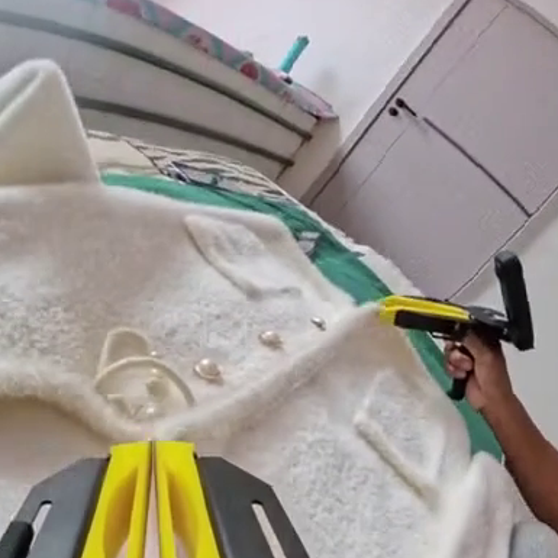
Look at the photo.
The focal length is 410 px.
- the surface at <260, 132> camera range: 241.5cm.
- the surface at <307, 376> distance from the surface at <457, 263>: 229.0cm.
- depth order the surface at <457, 263> vs the surface at <436, 506> - farther: The surface at <457, 263>.
- the surface at <310, 452> depth estimate: 37.1cm.
- depth of the surface at <274, 350>: 46.0cm.
- distance the surface at <310, 452> to the surface at <260, 132>: 228.1cm.
